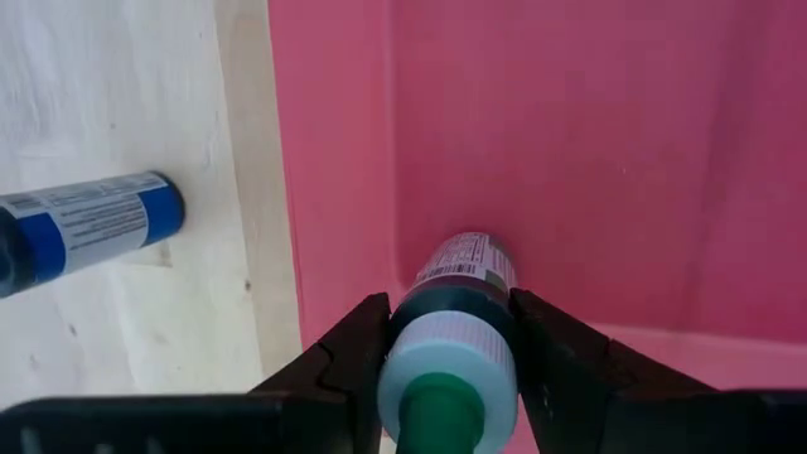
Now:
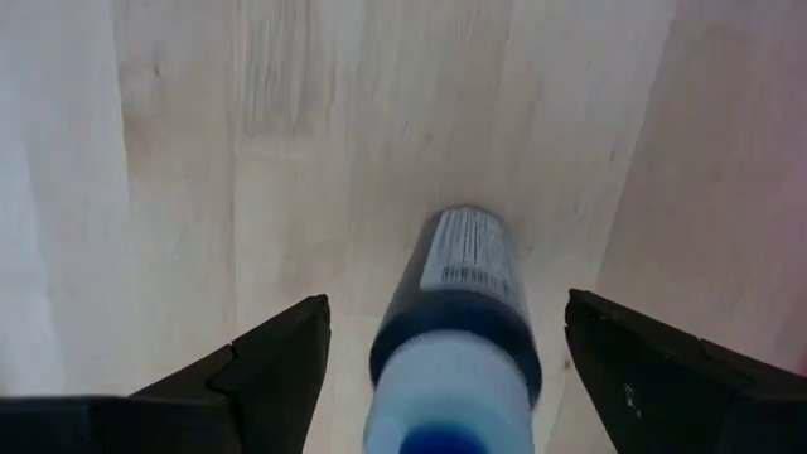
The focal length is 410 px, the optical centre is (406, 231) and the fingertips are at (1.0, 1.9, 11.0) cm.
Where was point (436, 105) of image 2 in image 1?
[109, 100]
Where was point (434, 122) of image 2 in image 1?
[113, 114]
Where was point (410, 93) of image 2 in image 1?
[93, 95]
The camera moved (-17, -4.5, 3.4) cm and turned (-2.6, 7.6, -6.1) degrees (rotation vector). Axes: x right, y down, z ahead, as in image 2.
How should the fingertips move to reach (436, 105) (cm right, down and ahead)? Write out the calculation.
Match in image 1: (109, 100)
Lens distortion: small
Without the rotation = (109, 100) rotated by (2.6, -7.6, 6.1) degrees = (30, 24)
Parallax in x = 30 - 436 = -406 px
Pixels from centre = 30 - 406 = -376 px
Depth = (focal length * move right - pixels from centre * move ahead) / parallax = (410 * (-17) - (-376) * 3.4) / (-406) = (-6970 - (-1278.4)) / (-406) = -5691.6 / (-406) = 14.0 cm
Right of the camera = (x - centre x) * depth / focal length = (436 - 406) * 14.0 / 410 = 1.0 cm
Down from the camera = (y - centre y) * depth / focal length = (105 - 231) * 14.0 / 410 = -4.3 cm
From the fingertips = (right, down, depth) - fingertips = (1.0, -4.3, 14.0) - (1.0, 1.9, 11.0) = (0.0, -6.2, 3.0) cm
Would the fingertips close on that exact spot? no
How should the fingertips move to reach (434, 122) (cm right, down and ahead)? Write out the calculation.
Match in image 1: (113, 114)
Lens distortion: small
Without the rotation = (113, 114) rotated by (2.6, -7.6, 6.1) degrees = (33, 41)
Parallax in x = 33 - 434 = -401 px
Pixels from centre = 33 - 406 = -373 px
Depth = (focal length * move right - pixels from centre * move ahead) / parallax = (410 * (-17) - (-373) * 3.4) / (-401) = (-6970 - (-1268.2)) / (-401) = -5701.8 / (-401) = 14.2 cm
Right of the camera = (x - centre x) * depth / focal length = (434 - 406) * 14.2 / 410 = 1.0 cm
Down from the camera = (y - centre y) * depth / focal length = (122 - 231) * 14.2 / 410 = -3.8 cm
From the fingertips = (right, down, depth) - fingertips = (1.0, -3.8, 14.2) - (1.0, 1.9, 11.0) = (0.0, -5.7, 3.2) cm
Would the fingertips close on that exact spot? no
